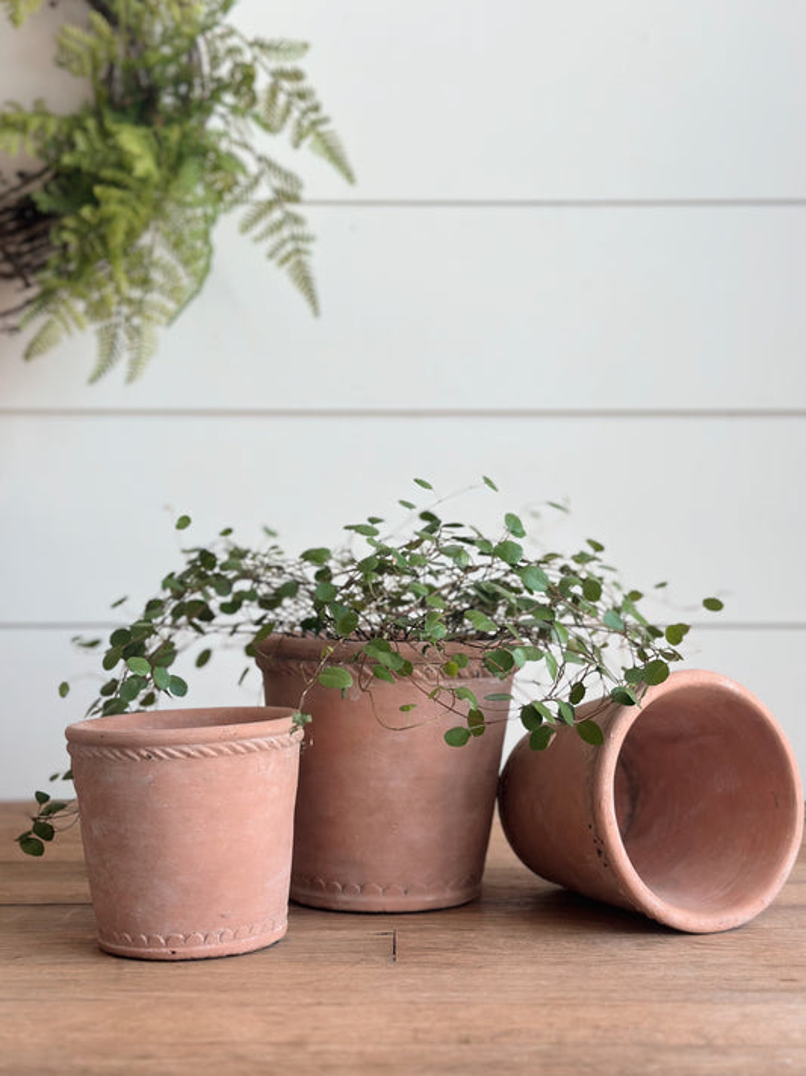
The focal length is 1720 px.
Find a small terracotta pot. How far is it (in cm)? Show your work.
Pixel: (663, 805)
Edges: (499, 808), (802, 802)
Span in pixels = √((802 - 499)² + (808 - 802)²) = 303 px
Real span ≈ 16.8 cm
Depth = focal length × real span / span in pixels = 1720 × 16.8 / 303 = 95.4 cm
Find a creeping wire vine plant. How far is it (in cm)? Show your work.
Pixel: (393, 618)
Edges: (85, 642), (720, 606)
Span in pixels = √((720 - 85)² + (642 - 606)²) = 636 px
Real span ≈ 35.3 cm
Depth = focal length × real span / span in pixels = 1720 × 35.3 / 636 = 95.5 cm
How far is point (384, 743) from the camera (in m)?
0.939
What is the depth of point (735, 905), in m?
0.924
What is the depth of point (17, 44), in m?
1.279
